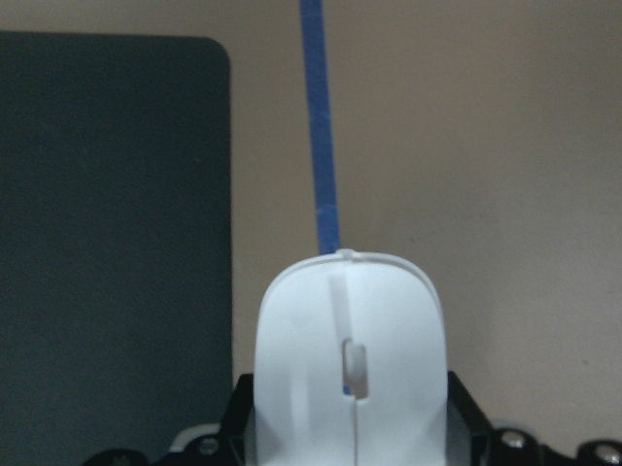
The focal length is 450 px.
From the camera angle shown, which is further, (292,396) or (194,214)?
(194,214)

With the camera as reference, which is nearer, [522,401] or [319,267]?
[319,267]

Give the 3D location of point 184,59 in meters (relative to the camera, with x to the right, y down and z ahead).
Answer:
(-0.060, -0.077, 0.202)

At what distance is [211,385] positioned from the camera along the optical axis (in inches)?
8.42

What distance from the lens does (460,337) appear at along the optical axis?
0.221 metres

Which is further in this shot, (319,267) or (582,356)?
(582,356)

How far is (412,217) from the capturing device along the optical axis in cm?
21.5

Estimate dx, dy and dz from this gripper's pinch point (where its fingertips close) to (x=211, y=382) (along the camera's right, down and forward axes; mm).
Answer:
(-61, 12, 54)

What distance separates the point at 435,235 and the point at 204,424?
0.143m

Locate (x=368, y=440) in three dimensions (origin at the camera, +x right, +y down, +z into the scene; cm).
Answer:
(1.6, 6.5, 13.8)

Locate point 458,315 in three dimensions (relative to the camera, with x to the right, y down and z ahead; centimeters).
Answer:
(6.9, 4.2, 22.0)

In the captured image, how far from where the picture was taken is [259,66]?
0.205 m

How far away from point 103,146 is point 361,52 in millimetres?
124

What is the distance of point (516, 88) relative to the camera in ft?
0.699

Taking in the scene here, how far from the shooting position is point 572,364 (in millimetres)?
225

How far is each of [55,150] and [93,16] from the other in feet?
0.203

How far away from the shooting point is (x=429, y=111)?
0.211m

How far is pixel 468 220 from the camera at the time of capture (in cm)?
21.6

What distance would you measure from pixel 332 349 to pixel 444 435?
0.043 m

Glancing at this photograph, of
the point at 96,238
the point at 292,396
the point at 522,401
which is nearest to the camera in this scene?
the point at 292,396

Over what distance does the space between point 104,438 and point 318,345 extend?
141mm

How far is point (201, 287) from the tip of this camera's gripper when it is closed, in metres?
0.088

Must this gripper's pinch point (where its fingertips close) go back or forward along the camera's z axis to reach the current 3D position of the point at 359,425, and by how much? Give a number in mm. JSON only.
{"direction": "back", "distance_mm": 22}

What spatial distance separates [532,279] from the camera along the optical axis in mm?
220

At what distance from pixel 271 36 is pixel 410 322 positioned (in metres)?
0.144

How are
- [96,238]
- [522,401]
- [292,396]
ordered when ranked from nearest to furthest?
[292,396], [96,238], [522,401]

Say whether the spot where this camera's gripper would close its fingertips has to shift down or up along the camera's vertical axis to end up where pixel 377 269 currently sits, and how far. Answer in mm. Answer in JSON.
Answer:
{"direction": "up", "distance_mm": 48}
